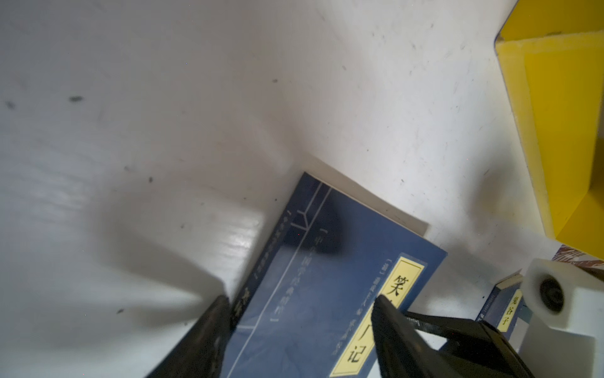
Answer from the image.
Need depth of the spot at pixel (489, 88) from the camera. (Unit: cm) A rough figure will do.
14
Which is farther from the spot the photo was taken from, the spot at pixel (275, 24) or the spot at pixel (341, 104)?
spot at pixel (341, 104)
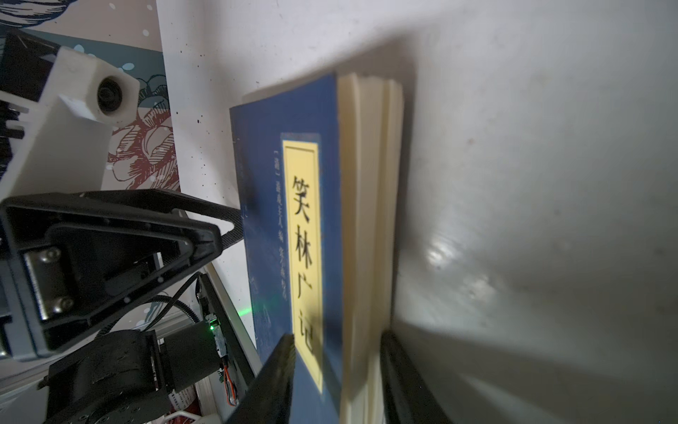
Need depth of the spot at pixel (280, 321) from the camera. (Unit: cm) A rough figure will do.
13
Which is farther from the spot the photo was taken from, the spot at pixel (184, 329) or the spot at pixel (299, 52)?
spot at pixel (184, 329)
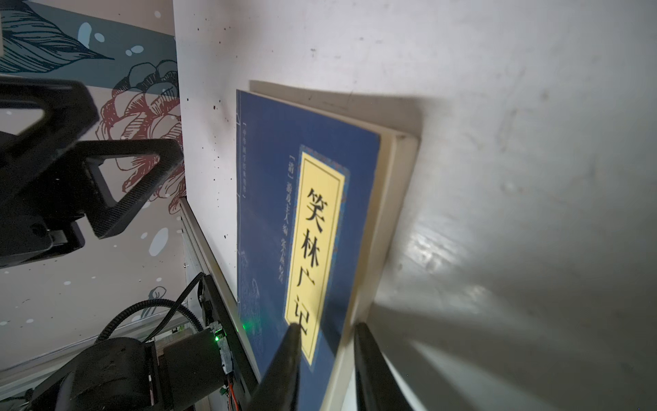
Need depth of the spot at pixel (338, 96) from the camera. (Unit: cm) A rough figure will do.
9
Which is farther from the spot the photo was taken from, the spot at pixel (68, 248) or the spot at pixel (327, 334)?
spot at pixel (68, 248)
